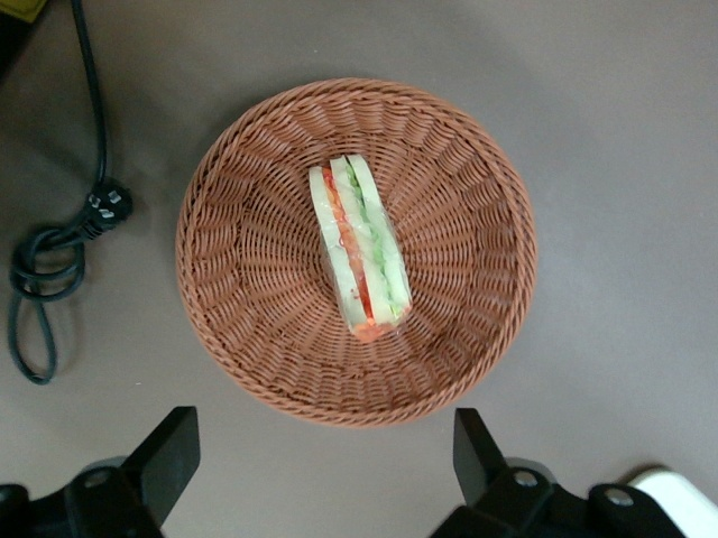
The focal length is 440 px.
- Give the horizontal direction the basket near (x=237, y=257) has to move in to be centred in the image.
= right
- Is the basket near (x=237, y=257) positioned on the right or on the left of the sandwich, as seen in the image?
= left
